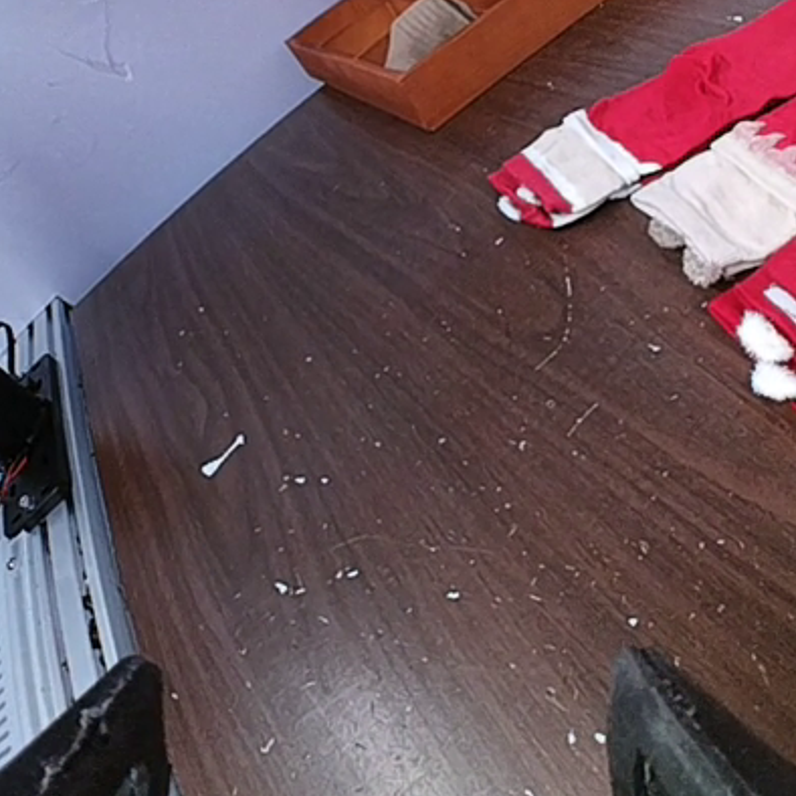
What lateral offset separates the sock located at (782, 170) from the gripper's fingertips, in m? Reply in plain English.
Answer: I need to move sideways to line up with the sock located at (782, 170), and the move is 0.19 meters right.
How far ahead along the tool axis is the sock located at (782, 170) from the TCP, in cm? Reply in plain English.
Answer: The axial distance from the jaws to the sock located at (782, 170) is 22 centimeters.
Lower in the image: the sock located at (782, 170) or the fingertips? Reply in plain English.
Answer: In the image, the fingertips appear lower than the sock located at (782, 170).
